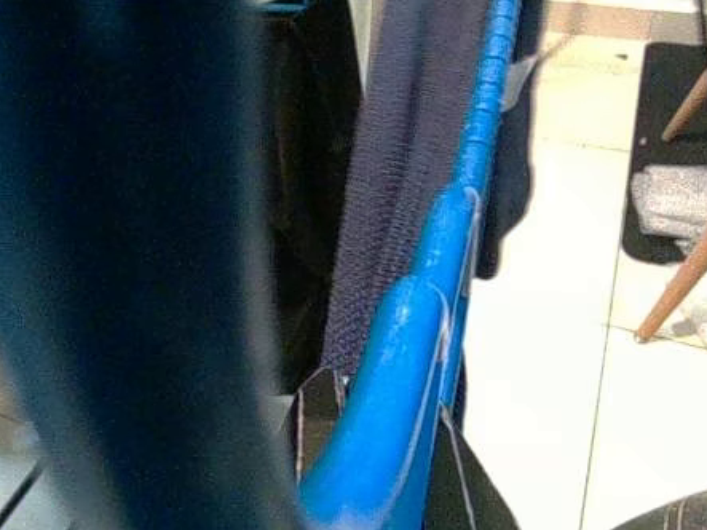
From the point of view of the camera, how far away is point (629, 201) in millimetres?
1290

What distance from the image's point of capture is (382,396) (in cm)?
6.9

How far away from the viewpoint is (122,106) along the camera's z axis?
6.3 cm

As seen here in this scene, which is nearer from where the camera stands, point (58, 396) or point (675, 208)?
point (58, 396)

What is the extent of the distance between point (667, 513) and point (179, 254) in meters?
0.512

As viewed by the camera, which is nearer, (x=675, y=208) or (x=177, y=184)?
(x=177, y=184)

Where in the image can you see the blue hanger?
(433, 286)

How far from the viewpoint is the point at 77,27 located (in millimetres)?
61

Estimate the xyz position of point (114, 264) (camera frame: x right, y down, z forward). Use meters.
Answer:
(-0.024, 0.000, 0.064)

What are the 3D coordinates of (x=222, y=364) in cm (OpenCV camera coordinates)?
(-1.3, 1.0, 6.5)

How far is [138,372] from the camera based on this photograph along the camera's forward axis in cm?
6.4

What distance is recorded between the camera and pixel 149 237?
0.210 feet

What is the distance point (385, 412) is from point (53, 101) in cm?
4.6

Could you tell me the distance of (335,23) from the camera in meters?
0.576

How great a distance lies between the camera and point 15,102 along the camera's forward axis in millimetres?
63

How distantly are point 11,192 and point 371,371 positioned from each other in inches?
1.63
